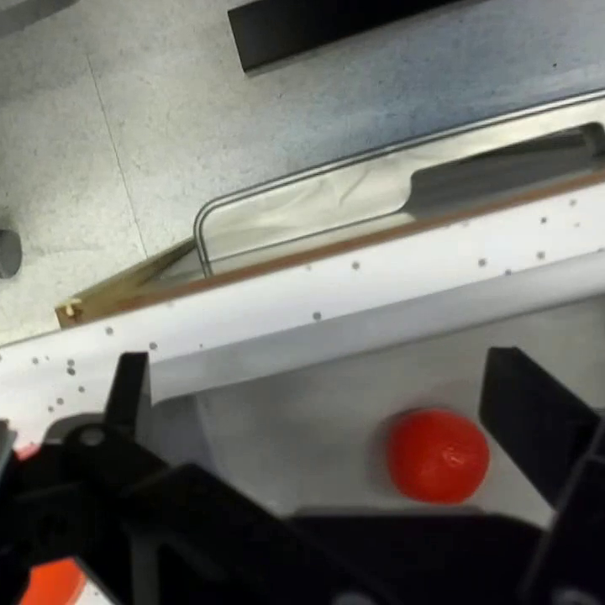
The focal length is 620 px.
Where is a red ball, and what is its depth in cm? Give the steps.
Position in the image: (438, 446)
Edge pixels: (386, 456), (489, 456)
Apparent size = 489 - 386 = 103 px
Actual size ≈ 4.5 cm
Distance = focal length * actual size / apparent size = 620 * 4.5 / 103 = 27.1 cm
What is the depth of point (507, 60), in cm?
68.8
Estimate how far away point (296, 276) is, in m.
0.225
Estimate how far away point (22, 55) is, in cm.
77.0
